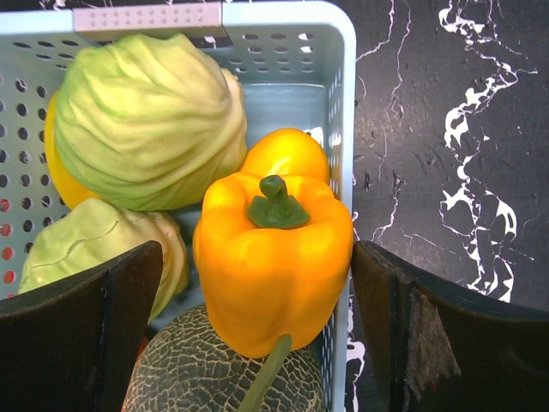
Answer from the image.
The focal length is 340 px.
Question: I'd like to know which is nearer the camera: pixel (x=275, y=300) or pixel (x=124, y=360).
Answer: The nearer one is pixel (x=124, y=360).

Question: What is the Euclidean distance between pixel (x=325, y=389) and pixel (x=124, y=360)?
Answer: It comes to 14.3 cm.

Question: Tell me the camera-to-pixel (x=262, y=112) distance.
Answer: Close to 24.6 cm.

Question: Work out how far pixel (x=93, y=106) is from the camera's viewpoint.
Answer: The camera is 14.1 cm from pixel (x=93, y=106).

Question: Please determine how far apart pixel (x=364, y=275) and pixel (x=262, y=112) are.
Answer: That's roughly 15.6 cm.

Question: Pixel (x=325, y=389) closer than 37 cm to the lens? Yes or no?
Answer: Yes.

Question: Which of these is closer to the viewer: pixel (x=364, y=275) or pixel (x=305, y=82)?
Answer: Pretty sure it's pixel (x=364, y=275).

